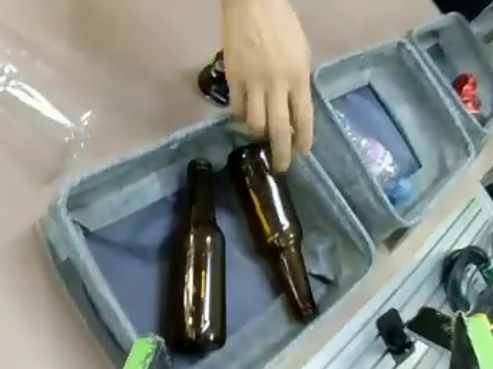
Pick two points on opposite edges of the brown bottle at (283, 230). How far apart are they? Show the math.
True size ≈ 4.8 cm
Edges: (257, 240), (300, 225)
Apparent size = √((300 - 257)² + (240 - 225)²) = 46 px
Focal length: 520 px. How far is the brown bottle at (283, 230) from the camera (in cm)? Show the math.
Distance = focal length × true size / apparent size = 520 × 4.8 / 46 = 54.3 cm
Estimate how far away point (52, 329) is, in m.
0.440
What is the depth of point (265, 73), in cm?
46.4
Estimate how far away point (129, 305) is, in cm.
47.2
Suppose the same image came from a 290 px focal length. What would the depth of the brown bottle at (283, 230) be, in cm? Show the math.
Distance = focal length × true size / apparent size = 290 × 4.8 / 46 = 30.3 cm
